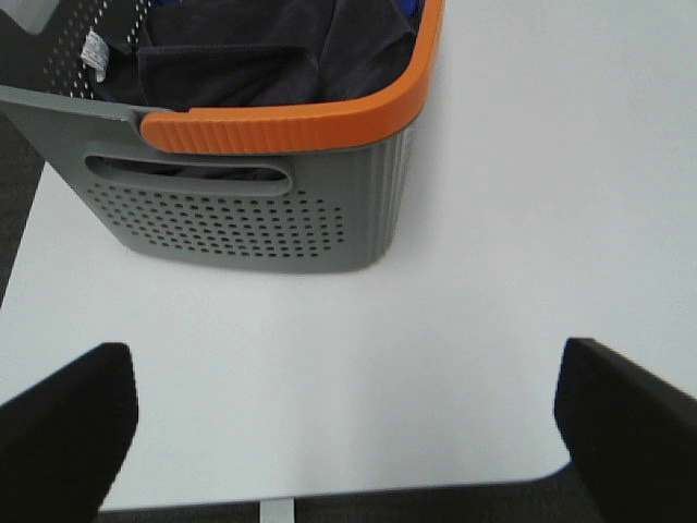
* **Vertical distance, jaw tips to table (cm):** 25.9
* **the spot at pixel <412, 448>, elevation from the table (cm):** 0.0
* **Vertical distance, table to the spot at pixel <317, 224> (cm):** 8.5
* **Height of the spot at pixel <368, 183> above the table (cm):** 12.5
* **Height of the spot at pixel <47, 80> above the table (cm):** 13.6
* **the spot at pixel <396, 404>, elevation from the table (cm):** 0.0
